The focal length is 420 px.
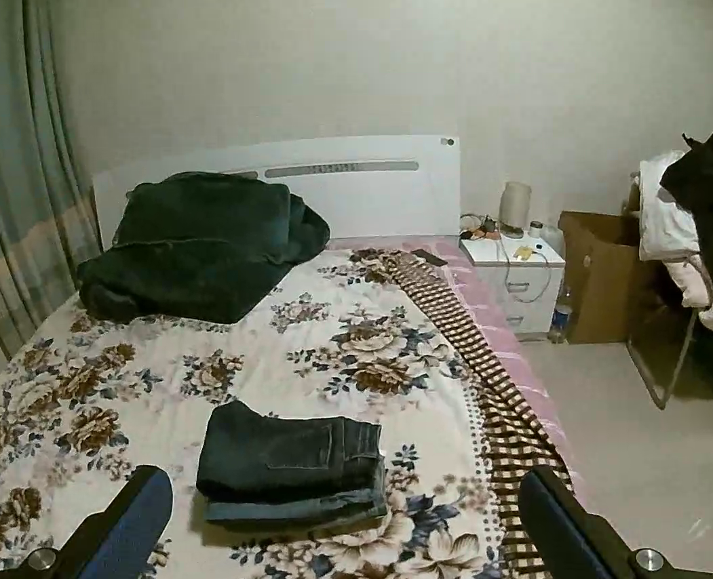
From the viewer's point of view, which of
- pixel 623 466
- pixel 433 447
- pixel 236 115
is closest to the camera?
pixel 433 447

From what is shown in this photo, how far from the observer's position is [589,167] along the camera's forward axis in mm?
1787

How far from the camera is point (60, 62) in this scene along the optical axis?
58.02 inches

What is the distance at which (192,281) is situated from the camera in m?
1.331

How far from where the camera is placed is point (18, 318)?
129.5cm

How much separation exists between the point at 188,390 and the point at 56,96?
1665mm

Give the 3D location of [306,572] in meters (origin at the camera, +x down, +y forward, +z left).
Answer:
(0.477, 0.586, 0.085)

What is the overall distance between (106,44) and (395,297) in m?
1.813

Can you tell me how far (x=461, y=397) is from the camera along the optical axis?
0.936m

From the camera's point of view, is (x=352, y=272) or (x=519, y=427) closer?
(x=519, y=427)

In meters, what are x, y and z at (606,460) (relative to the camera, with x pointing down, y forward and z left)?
(0.624, 1.301, -0.980)

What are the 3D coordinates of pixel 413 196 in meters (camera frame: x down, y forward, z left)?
(-0.411, 1.798, -0.249)

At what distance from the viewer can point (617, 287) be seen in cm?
169.3

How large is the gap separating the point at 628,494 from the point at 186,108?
95.82 inches

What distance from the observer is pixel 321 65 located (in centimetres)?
163.3

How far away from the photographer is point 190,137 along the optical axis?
1752 mm

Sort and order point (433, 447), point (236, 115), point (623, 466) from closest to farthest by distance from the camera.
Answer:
point (433, 447), point (623, 466), point (236, 115)

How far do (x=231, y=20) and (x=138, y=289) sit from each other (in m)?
1.236

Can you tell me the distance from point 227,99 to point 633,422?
7.472 ft

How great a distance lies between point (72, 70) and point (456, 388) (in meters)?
2.212

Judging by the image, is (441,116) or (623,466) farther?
(441,116)

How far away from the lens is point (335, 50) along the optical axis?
1606 mm

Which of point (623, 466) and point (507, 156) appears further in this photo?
point (507, 156)
